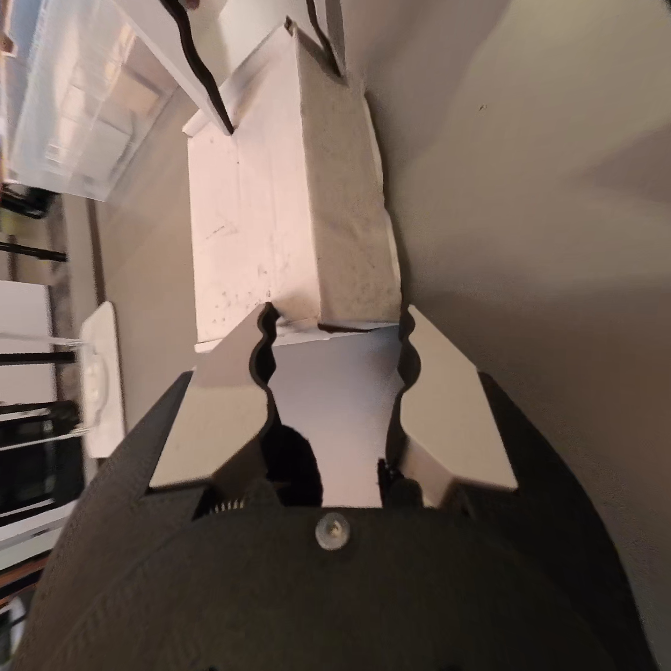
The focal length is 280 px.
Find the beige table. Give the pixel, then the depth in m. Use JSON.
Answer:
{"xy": [544, 254], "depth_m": 0.122}

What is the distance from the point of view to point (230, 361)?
9.4 cm

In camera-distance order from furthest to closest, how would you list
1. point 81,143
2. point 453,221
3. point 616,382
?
point 81,143 → point 453,221 → point 616,382

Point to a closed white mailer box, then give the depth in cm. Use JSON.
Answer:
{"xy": [254, 217], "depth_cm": 15.3}

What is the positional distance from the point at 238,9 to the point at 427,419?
14.69 inches

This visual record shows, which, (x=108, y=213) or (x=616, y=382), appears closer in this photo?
(x=616, y=382)

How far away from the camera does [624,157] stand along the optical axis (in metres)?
0.108

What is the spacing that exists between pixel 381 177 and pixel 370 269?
0.062 metres

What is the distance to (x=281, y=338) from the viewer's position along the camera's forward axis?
151mm

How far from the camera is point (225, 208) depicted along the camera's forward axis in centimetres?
17.0

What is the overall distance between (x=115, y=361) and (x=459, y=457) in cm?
47.7

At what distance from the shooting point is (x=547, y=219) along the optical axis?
12.1 centimetres

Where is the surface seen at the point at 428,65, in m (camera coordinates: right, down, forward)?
(0.050, -0.145, 0.152)

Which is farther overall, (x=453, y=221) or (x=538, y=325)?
(x=453, y=221)

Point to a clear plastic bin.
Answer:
(72, 109)

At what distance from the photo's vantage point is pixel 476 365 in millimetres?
136

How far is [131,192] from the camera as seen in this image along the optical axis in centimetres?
38.4

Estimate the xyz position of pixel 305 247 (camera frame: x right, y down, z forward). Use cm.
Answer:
(-1.4, -4.1, 12.9)

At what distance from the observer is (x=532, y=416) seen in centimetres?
12.3

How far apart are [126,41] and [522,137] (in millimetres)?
367
